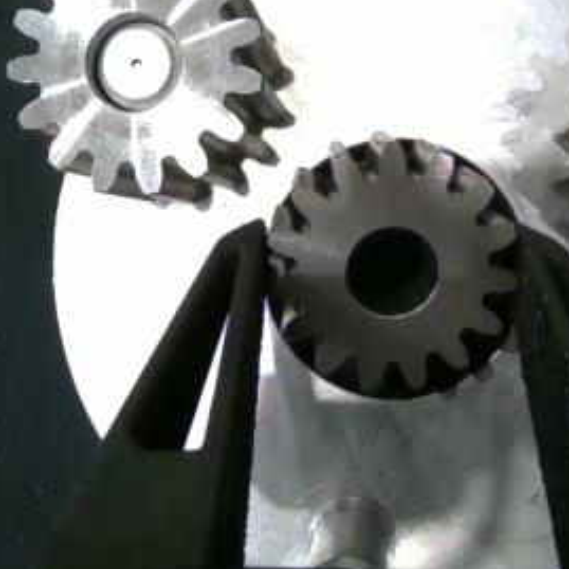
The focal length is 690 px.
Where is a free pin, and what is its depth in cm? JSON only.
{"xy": [345, 527], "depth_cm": 12.3}
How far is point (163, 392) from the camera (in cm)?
8.6
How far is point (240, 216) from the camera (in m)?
0.133
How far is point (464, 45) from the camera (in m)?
0.130
